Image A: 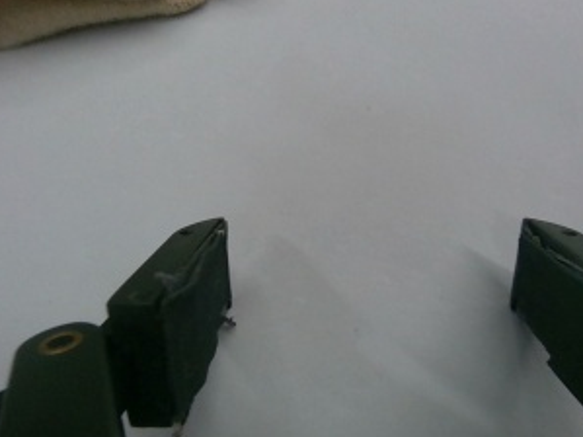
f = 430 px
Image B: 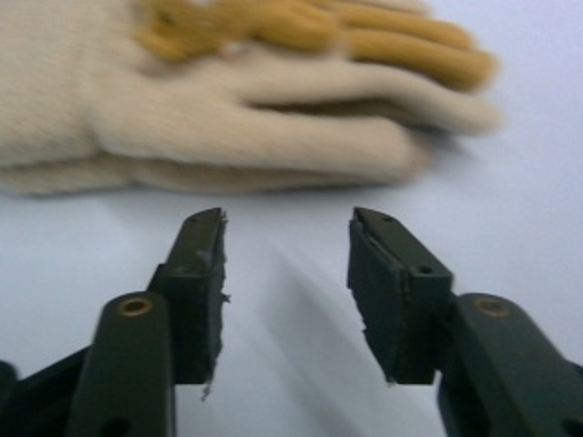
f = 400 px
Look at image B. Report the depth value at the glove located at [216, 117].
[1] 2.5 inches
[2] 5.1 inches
[2] 5.1 inches
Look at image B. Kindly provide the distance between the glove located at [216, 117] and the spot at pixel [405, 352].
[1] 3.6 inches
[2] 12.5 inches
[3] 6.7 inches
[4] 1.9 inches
[1] 3.6 inches
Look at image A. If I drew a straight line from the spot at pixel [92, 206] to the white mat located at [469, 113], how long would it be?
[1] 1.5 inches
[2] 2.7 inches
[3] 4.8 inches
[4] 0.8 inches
[3] 4.8 inches
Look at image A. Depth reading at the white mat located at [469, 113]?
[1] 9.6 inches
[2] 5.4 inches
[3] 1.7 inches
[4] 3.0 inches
[2] 5.4 inches
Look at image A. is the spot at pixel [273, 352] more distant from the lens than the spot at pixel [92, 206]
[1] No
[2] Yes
[1] No
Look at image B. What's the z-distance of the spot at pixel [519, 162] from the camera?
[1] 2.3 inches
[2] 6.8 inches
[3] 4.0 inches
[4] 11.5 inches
[2] 6.8 inches
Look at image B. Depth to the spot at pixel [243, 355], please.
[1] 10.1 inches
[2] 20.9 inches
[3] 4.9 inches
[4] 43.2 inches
[3] 4.9 inches
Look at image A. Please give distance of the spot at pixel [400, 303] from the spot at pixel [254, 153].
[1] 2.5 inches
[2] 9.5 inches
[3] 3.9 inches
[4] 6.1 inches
[1] 2.5 inches
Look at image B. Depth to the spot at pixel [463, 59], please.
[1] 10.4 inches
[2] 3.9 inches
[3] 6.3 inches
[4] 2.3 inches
[3] 6.3 inches
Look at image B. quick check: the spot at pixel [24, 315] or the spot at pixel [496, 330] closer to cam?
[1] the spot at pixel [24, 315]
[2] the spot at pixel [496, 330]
[2] the spot at pixel [496, 330]
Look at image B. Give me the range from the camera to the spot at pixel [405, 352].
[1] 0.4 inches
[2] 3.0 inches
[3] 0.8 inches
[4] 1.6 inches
[2] 3.0 inches
